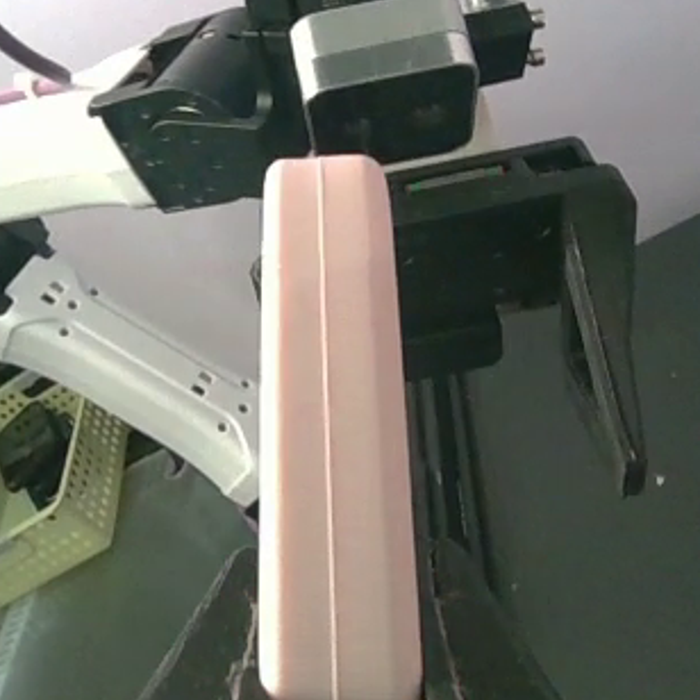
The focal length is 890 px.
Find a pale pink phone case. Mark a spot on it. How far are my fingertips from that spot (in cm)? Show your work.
Where the fingertips would meet: pixel (346, 589), depth ≈ 9.6 cm
Pale pink phone case: pixel (337, 532), depth ≈ 7.0 cm
Forward = object depth − fingertip depth = 7.0 − 9.6 = -2.6 cm
Right of the fingertips ≈ -0.1 cm
Down from the fingertips ≈ -1.3 cm
Total distance = √(forward² + right² + down²) = √((-2.6)² + (-0.1)² + (-1.3)²) = 2.9 cm
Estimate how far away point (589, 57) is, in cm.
73.6
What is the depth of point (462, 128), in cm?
22.7
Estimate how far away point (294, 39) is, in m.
0.215
